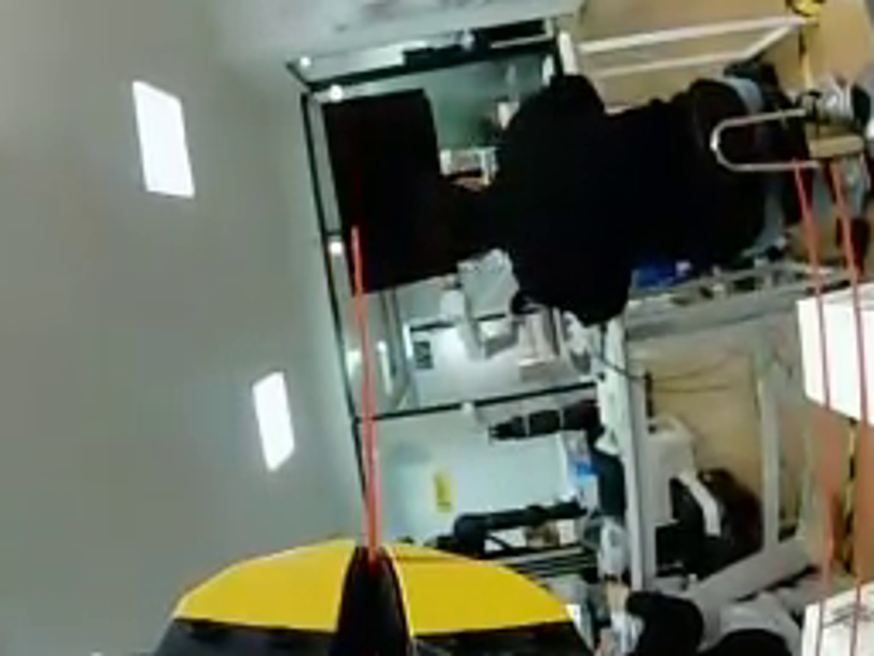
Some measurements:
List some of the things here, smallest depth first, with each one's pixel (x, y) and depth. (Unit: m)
- white desk: [660, 326]; 1.805 m
- black monitor: [390, 189]; 2.228 m
- white desk: [718, 42]; 2.401 m

